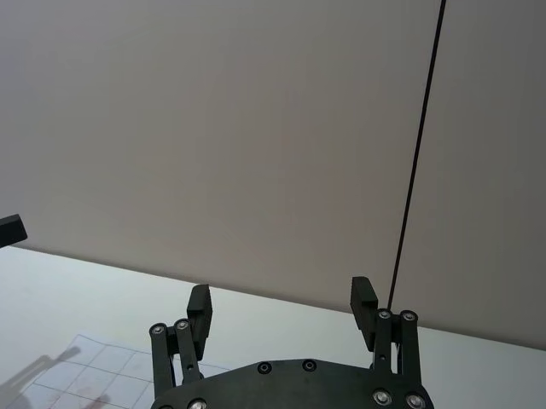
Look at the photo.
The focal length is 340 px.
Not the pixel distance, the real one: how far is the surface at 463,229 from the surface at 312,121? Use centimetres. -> roughly 23.3 centimetres
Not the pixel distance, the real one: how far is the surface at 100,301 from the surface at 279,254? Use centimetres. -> roughly 26.0 centimetres
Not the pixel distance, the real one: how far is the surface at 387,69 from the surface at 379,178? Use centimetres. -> roughly 13.0 centimetres
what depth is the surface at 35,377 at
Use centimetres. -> roughly 36.3 centimetres
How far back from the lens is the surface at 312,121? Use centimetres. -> roughly 42.5 centimetres
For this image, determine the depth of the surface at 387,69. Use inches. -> roughly 15.3 inches
